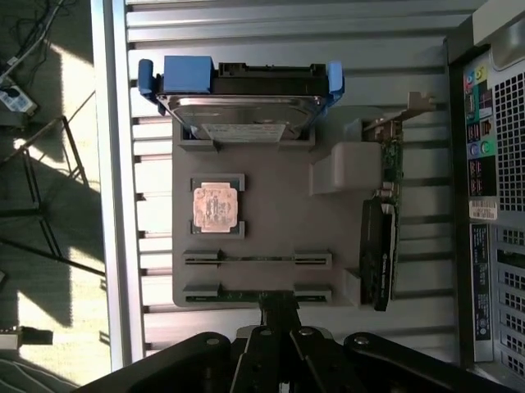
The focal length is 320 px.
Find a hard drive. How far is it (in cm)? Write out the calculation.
Position in the image: (234, 102)
Opposite edges: (144, 96), (330, 104)
Apparent size = sqrt((330 - 144)^2 + (104 - 96)^2) = 186 px
True size: about 11.2 cm
Distance from the camera = focal length * true size / apparent size = 320 * 11.2 / 186 = 19.3 cm
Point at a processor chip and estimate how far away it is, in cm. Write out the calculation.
Position in the image: (216, 206)
Opposite edges: (215, 182), (215, 232)
Apparent size = 232 - 182 = 50 px
True size: about 4.9 cm
Distance from the camera = focal length * true size / apparent size = 320 * 4.9 / 50 = 31.4 cm
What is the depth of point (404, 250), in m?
0.342
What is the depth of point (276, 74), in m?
0.185
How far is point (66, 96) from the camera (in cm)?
117.1
